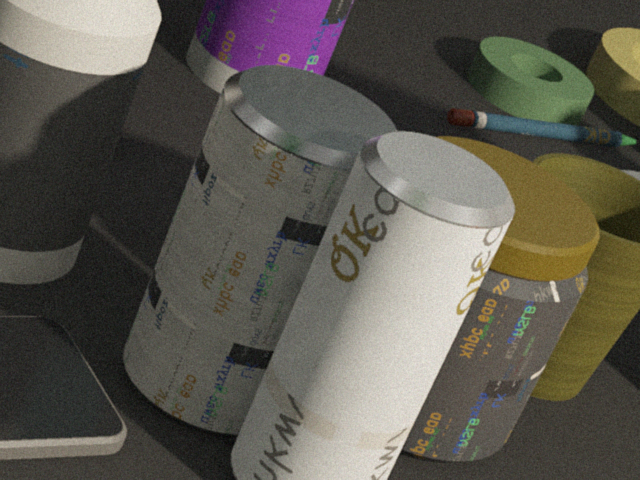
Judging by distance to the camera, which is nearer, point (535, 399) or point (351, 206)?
point (351, 206)

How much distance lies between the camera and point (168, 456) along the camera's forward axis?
638 millimetres

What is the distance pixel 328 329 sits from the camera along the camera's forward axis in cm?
58.9

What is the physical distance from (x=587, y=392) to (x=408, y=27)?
14.20 inches

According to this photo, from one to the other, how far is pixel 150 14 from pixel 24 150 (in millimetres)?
67

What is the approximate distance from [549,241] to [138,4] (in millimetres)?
170

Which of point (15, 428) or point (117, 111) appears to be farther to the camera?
point (117, 111)

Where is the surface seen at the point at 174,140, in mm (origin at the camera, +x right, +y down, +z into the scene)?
(-67, -46, 847)

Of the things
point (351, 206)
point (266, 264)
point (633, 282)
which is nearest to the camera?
point (351, 206)

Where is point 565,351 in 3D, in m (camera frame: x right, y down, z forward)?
(0.101, 0.046, 0.751)

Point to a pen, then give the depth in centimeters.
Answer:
(537, 128), 100.5 centimeters

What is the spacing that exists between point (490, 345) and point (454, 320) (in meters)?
0.076

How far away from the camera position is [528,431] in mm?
740

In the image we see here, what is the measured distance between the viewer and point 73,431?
61.6 cm

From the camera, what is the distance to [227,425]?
0.651 m

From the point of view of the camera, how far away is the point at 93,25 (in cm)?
64.6

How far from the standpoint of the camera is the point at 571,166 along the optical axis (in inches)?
30.49

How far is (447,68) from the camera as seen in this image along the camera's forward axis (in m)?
1.051
